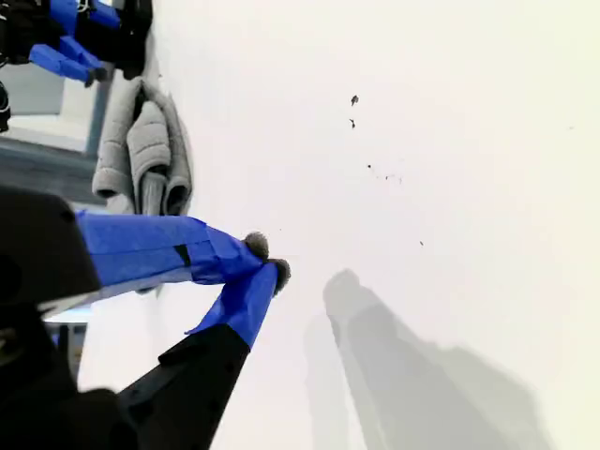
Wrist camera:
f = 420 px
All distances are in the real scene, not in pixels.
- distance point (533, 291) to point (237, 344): 2.7 in
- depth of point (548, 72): 3.8 in
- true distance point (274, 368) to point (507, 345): 4.3 in
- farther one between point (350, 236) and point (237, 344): point (350, 236)
